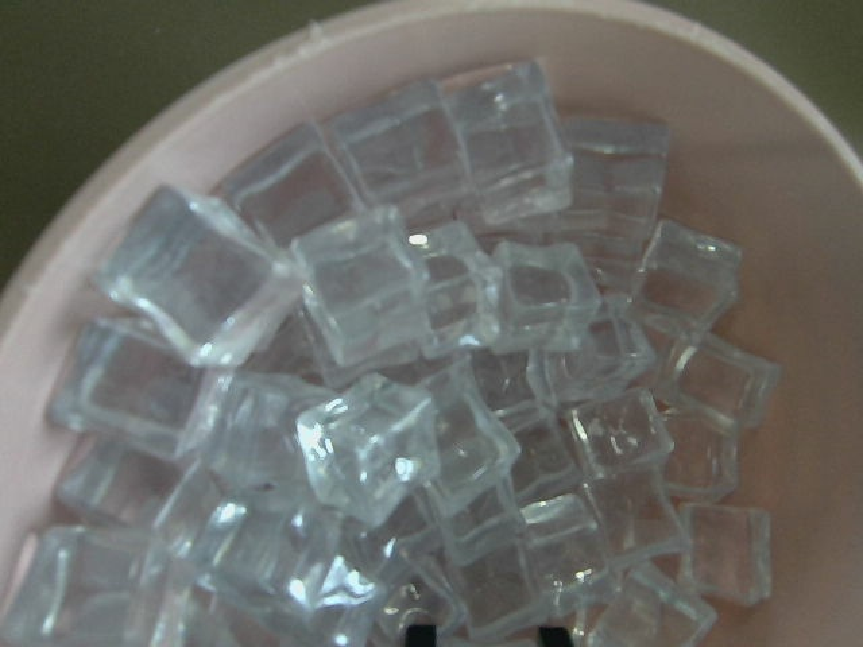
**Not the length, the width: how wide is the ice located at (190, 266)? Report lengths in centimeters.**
3.3 cm.

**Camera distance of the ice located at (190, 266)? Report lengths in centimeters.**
11.3 cm.

